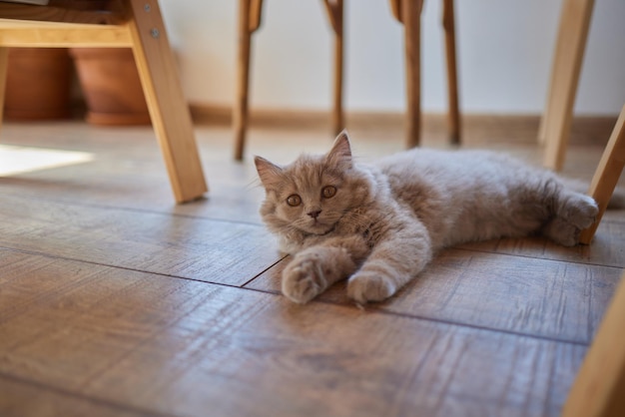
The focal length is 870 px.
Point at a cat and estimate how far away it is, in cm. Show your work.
Location: (404, 214)
Edges: (270, 226), (593, 200)
Apparent span = sqrt((593 - 270)**2 + (226 - 200)**2) = 324 px
Real span ~ 36.0 cm
Distance from the camera = focal length * real span / apparent span = 870 * 36.0 / 324 = 96.7 cm
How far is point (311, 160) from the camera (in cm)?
96.9
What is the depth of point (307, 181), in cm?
94.3
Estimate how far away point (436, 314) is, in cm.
80.1
